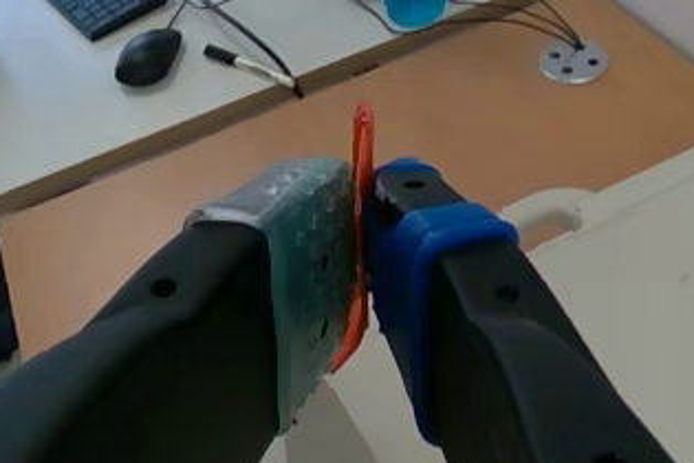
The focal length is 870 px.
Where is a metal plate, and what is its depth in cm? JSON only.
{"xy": [567, 65], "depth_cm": 92.9}
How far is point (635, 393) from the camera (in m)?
0.399
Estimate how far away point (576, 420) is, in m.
0.071
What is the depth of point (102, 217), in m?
0.832
